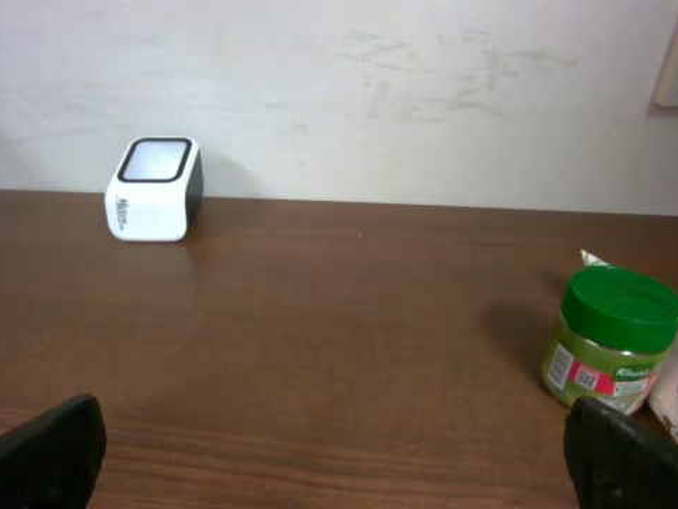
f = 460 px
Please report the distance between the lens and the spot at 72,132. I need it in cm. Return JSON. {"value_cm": 61}
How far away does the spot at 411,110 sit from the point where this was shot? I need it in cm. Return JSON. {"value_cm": 57}
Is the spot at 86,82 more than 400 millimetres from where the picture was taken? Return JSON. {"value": true}
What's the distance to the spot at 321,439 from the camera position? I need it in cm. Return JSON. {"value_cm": 30}
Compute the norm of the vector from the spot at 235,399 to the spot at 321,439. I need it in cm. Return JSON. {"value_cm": 7}
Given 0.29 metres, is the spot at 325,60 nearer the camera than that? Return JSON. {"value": false}
